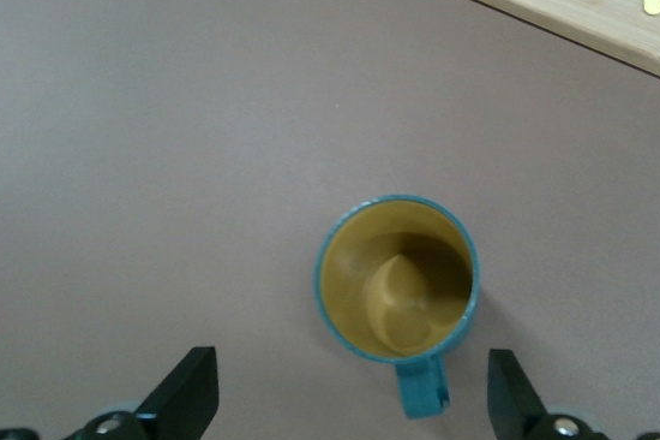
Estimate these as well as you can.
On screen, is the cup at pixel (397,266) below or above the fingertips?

above

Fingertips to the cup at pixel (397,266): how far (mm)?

163mm

